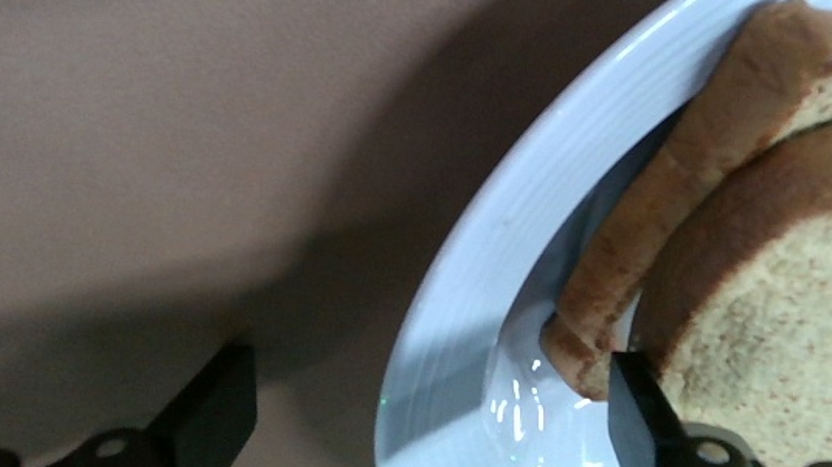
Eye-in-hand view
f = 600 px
Horizontally in the photo, is the path from the slice to the plate near (483, 435) to the right or to the left? left
To reach the slice, which vertical direction in the picture must the plate near (483, 435) travel? up
The slice doesn't move, so does the plate near (483, 435) have to travel farther from the camera or closer to the camera to get to it? closer
